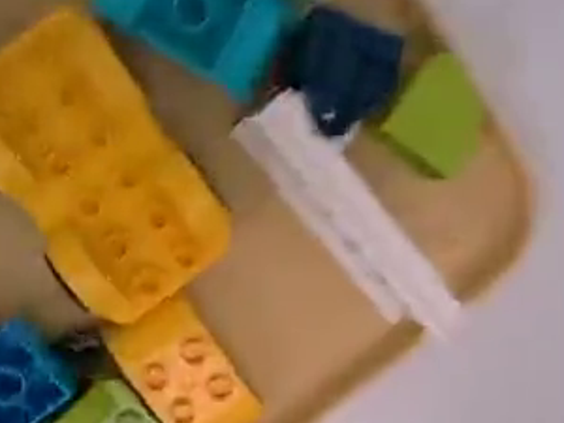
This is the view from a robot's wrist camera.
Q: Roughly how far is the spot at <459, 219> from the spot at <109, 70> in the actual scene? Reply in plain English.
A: Taking depth into account, the spot at <459, 219> and the spot at <109, 70> are 148 mm apart.
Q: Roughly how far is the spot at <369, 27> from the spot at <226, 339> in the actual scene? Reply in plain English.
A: Taking depth into account, the spot at <369, 27> and the spot at <226, 339> are 128 mm apart.
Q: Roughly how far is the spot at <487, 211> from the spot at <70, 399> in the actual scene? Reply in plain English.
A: Taking depth into account, the spot at <487, 211> and the spot at <70, 399> are 178 mm apart.
